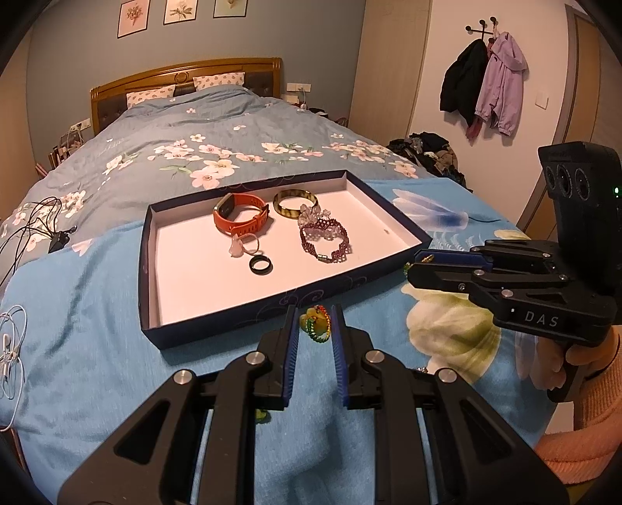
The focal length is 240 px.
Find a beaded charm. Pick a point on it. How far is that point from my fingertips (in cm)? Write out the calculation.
Where the fingertips would meet: at (312, 313), depth ≈ 13.1 cm
Beaded charm: at (317, 323), depth ≈ 12.0 cm
Forward = object depth - fingertip depth = 12.0 - 13.1 = -1.1 cm
Right of the fingertips ≈ 0.2 cm
Down from the fingertips ≈ 0.3 cm
Straight-line distance = √(forward² + right² + down²) = √((-1.1)² + 0.2² + 0.3²) = 1.2 cm
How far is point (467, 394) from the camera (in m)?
0.054
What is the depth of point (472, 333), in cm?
19.2
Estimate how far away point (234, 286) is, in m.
0.213
